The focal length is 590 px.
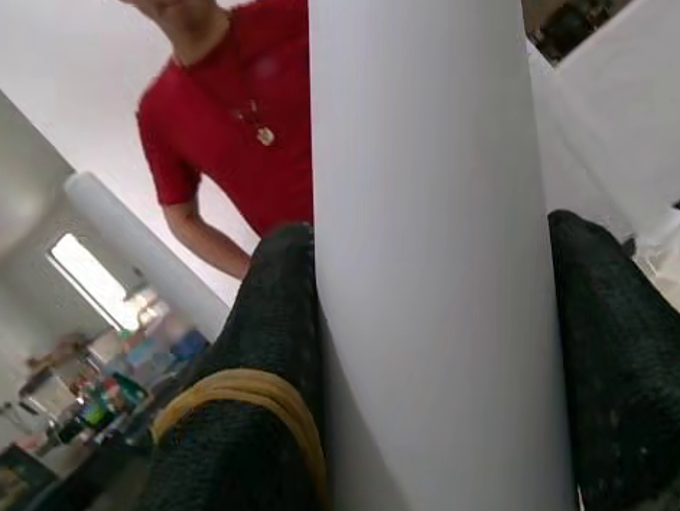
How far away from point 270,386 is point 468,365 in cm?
2.4

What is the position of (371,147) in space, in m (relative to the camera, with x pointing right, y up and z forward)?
(0.004, 0.014, 0.077)

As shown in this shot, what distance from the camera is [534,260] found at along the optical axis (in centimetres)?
7.6

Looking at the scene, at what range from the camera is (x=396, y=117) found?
76 mm

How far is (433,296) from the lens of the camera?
7.2cm

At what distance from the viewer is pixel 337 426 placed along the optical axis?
7.3 cm

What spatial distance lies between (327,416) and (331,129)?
1.52 inches

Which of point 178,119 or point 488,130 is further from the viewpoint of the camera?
point 178,119

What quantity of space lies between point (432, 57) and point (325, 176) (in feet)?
0.072

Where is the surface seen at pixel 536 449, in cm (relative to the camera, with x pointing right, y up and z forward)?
(2.4, -2.3, 7.0)

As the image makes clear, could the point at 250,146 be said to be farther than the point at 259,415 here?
Yes

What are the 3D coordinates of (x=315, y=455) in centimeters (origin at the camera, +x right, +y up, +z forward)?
(-0.3, -2.2, 6.7)

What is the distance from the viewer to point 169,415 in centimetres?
6.3

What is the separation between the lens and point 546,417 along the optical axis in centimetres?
7.2

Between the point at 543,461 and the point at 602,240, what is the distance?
1.23 inches

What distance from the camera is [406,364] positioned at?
71 mm

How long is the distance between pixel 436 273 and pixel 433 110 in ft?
0.071

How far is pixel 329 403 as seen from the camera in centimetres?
7.5

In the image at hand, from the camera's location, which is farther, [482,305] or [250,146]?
[250,146]

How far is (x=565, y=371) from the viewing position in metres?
0.076

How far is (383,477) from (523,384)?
0.066 ft
